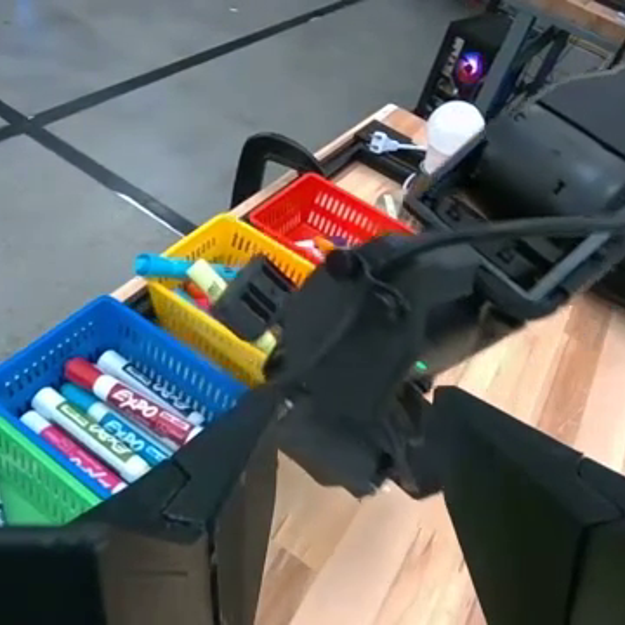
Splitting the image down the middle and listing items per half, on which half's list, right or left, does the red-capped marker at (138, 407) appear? Left
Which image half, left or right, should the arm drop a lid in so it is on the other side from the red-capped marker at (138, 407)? Right
